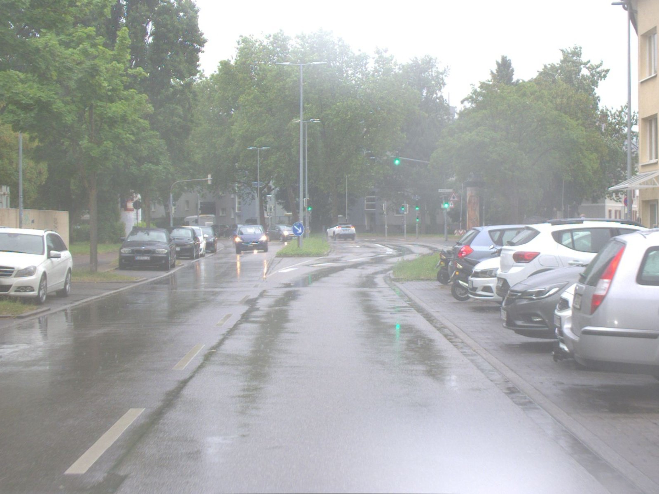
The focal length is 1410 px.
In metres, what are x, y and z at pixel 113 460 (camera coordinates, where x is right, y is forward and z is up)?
(-1.39, 9.10, -1.37)

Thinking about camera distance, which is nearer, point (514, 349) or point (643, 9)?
point (514, 349)

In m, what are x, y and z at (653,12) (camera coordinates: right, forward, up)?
(10.32, 44.92, 7.40)

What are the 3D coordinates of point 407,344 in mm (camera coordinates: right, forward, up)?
(981, 17673, -1210)

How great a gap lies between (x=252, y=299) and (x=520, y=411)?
52.6 ft

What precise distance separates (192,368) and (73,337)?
14.9 metres

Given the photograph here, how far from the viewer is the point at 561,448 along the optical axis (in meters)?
9.67

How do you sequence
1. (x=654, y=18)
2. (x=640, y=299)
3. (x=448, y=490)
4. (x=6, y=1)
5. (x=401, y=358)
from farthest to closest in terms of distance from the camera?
(x=654, y=18) > (x=6, y=1) > (x=401, y=358) > (x=640, y=299) > (x=448, y=490)

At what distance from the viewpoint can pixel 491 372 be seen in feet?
47.4

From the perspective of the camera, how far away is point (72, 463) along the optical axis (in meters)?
8.95

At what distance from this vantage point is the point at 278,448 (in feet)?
31.4

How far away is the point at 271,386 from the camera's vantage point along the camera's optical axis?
43.3 feet

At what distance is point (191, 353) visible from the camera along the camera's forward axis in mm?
16275

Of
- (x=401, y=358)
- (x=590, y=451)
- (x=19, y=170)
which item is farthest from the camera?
(x=19, y=170)

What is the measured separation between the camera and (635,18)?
150 feet

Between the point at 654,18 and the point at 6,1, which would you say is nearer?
the point at 6,1

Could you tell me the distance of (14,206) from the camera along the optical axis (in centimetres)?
4523

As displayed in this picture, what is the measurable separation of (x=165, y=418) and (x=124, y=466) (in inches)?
82.8

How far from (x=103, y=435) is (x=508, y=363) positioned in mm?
6306

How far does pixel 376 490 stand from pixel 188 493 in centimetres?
108

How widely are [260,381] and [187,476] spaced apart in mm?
4943

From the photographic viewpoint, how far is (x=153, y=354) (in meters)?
16.4

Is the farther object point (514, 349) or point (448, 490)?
point (514, 349)
